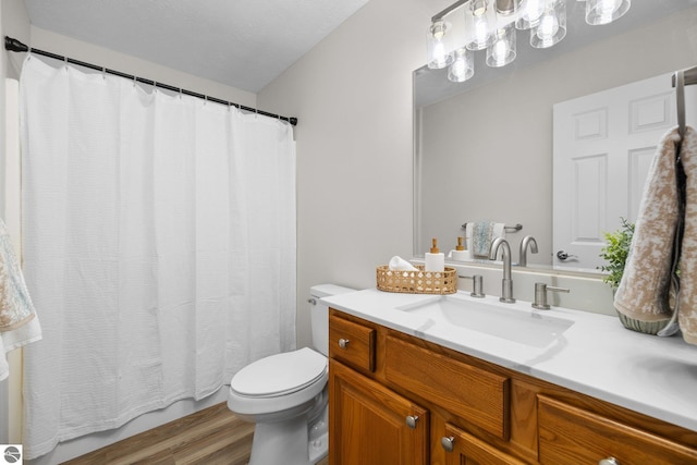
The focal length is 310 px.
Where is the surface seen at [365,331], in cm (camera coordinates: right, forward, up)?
(6, 104, -33)

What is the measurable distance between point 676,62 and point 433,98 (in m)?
0.80

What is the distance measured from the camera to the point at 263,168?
2.20 meters

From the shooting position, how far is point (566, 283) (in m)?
1.07

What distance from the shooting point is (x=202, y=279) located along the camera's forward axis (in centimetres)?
192

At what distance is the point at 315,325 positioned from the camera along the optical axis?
1.87m

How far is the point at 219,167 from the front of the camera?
6.57 ft

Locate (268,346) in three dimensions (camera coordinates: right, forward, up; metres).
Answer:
(-0.57, 2.21, -0.81)

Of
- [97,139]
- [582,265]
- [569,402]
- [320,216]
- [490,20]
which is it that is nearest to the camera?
[569,402]

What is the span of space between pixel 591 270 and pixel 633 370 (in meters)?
0.49

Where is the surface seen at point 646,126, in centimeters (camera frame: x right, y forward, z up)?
(88, 93, 31)

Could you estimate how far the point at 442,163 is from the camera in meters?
1.45

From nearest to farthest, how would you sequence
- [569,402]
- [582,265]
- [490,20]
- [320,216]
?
[569,402] < [582,265] < [490,20] < [320,216]

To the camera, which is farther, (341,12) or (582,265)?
(341,12)

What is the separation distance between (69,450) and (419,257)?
6.55 feet

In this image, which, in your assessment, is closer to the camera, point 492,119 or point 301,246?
point 492,119

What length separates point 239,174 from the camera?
206 centimetres

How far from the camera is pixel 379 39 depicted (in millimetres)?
1704

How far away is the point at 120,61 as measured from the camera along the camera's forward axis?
84.9 inches

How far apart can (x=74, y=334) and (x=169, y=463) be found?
789 mm

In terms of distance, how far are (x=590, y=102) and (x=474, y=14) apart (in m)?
0.58

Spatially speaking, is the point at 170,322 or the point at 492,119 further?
the point at 170,322

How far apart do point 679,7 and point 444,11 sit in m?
0.77
